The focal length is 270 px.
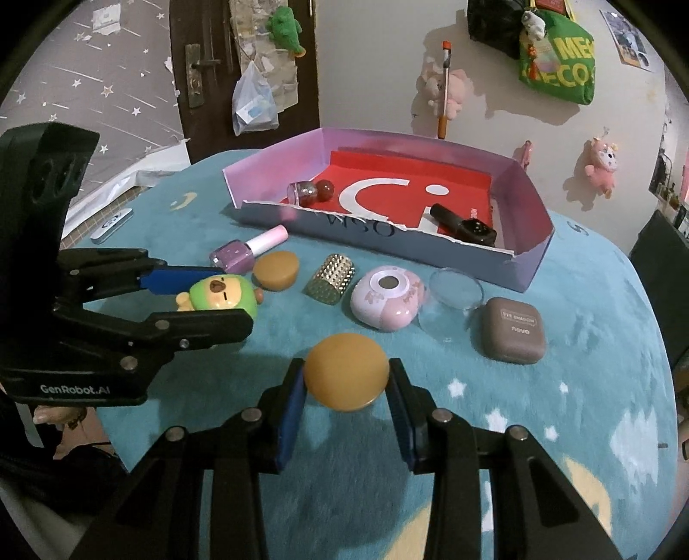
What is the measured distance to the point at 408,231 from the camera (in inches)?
7.71

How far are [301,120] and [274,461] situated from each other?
4.692ft

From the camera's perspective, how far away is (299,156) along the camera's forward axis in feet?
1.140

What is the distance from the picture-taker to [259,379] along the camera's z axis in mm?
154

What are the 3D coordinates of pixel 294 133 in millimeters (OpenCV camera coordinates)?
(-255, -829, 1120)

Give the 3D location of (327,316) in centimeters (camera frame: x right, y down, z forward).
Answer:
(-1.3, 1.3, 18.8)

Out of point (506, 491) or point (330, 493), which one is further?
point (330, 493)

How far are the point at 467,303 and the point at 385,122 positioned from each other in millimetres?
1282

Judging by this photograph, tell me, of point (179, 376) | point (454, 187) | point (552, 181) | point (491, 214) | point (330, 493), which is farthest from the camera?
point (552, 181)

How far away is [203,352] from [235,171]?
203 millimetres

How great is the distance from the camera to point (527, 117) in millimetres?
711

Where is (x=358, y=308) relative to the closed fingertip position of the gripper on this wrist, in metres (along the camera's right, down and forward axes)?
(0.008, -0.030, 0.043)

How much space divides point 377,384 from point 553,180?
1.296 metres

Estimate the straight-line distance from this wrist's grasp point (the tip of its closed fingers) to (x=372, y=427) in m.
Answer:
0.037

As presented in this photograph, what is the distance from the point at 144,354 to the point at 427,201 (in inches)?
12.88

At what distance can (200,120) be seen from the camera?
671 mm

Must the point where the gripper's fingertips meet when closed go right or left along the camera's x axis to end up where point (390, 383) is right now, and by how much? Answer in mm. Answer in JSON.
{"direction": "right", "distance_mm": 18}

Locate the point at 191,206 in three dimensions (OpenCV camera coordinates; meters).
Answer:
(-0.240, -0.143, 0.344)

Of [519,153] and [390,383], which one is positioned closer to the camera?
[390,383]

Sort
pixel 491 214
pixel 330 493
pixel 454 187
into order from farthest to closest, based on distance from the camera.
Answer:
pixel 454 187
pixel 491 214
pixel 330 493

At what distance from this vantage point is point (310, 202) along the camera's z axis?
0.968 ft

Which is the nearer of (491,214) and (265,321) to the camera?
(265,321)

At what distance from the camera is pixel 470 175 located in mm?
326

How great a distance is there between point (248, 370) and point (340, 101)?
1.426 m

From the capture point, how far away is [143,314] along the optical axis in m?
0.194

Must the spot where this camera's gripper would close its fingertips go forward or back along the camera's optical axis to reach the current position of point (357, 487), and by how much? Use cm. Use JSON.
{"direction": "back", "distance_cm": 2.1}

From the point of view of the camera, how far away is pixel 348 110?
3.676 feet
